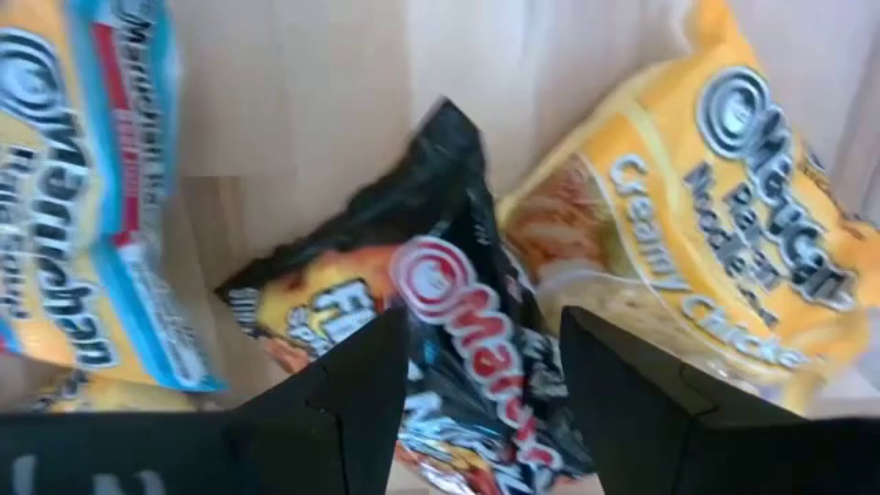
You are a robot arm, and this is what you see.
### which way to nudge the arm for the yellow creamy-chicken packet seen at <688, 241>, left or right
Right.

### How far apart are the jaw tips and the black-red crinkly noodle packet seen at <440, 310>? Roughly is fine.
~17 millimeters.

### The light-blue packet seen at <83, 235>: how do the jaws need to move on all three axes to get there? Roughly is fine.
Left: 109 millimeters / up: 18 millimeters / forward: 14 millimeters.

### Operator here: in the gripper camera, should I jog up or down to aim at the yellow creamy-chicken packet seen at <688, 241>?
Up.

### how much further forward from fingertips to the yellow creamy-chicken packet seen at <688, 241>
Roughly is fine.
~21 millimeters.

